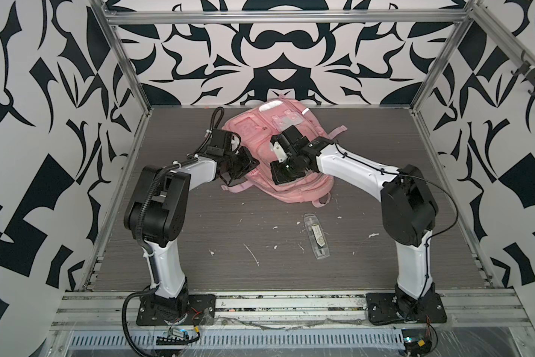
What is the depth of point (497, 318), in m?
0.75
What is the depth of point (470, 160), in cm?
95.8
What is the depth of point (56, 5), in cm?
75.8
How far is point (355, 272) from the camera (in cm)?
82.5
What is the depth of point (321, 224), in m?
0.90
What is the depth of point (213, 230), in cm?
89.5
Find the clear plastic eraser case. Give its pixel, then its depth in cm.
(317, 235), 86.9 cm
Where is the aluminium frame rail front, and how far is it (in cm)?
(89, 310), 76.7 cm
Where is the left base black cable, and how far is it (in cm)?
(145, 291), 62.5 cm
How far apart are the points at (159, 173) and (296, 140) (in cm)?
34.5
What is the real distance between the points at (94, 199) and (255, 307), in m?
0.61
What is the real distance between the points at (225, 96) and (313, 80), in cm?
38.8
